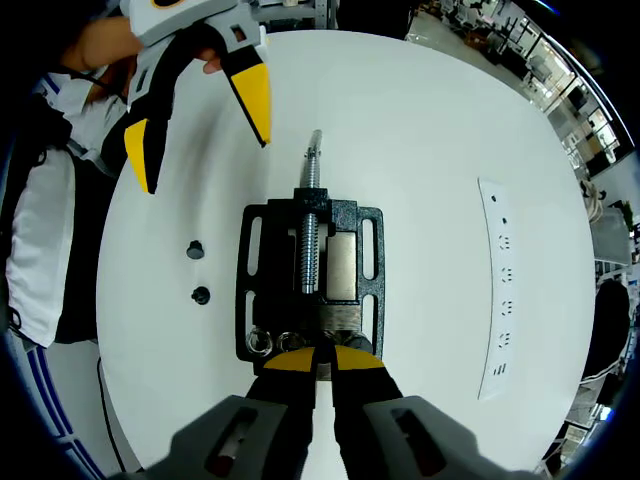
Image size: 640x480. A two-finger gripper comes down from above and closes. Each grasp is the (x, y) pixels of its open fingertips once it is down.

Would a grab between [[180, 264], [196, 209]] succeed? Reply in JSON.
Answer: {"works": false, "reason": "misses"}

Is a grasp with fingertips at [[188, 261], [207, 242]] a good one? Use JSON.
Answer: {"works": true}

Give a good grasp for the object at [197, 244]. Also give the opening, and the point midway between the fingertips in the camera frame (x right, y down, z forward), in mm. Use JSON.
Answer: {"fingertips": [[180, 256], [216, 245]], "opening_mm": 47, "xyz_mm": [-132, 5, 193]}

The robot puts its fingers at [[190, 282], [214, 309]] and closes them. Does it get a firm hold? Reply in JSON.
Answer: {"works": true}

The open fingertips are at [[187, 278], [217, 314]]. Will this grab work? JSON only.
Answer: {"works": true}

